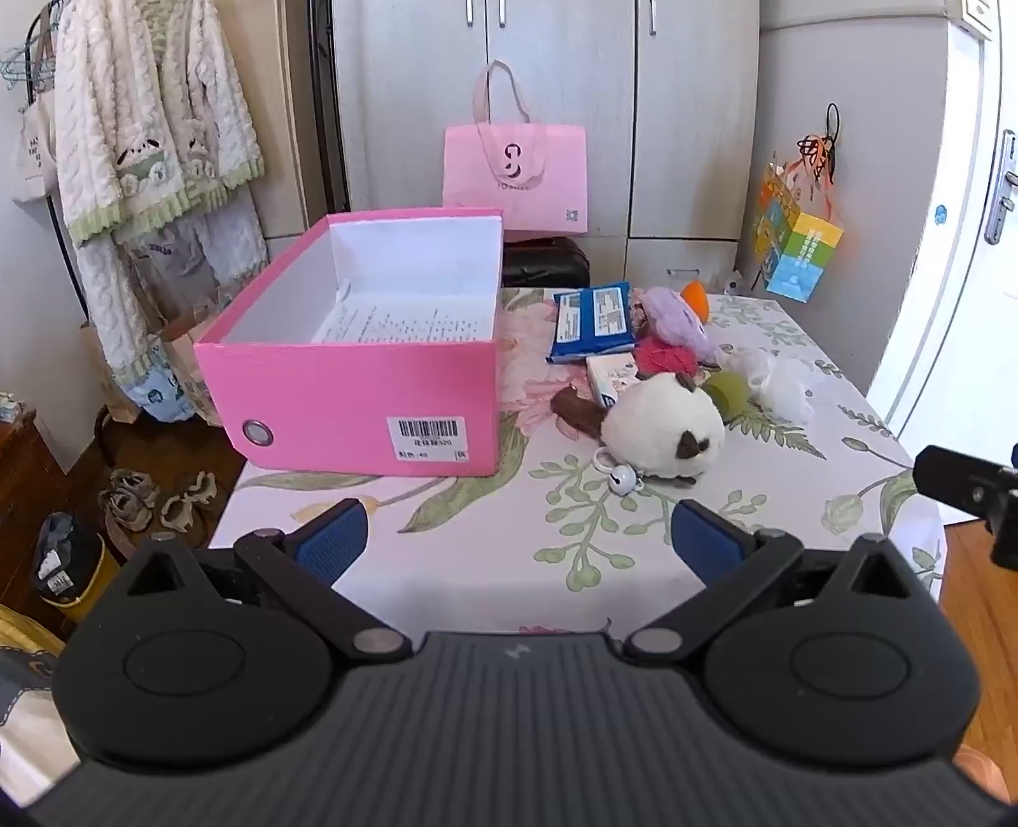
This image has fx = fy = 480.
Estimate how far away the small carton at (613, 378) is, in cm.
41.0
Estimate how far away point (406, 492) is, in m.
0.32
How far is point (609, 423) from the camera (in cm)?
32.1
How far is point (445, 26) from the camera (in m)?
0.82
